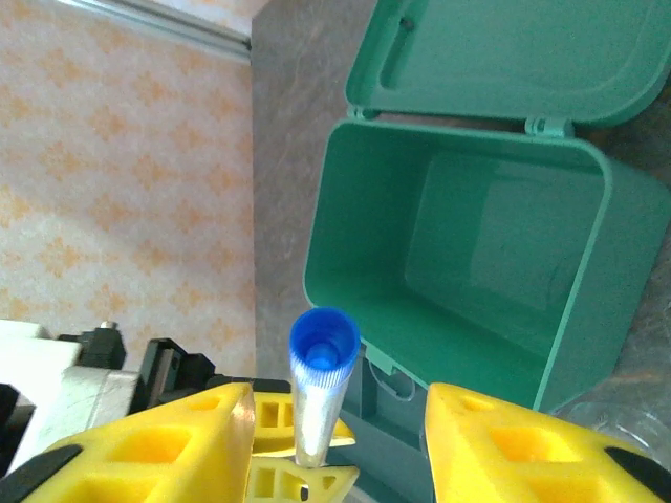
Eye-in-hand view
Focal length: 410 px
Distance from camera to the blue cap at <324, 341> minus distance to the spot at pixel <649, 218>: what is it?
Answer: -134 mm
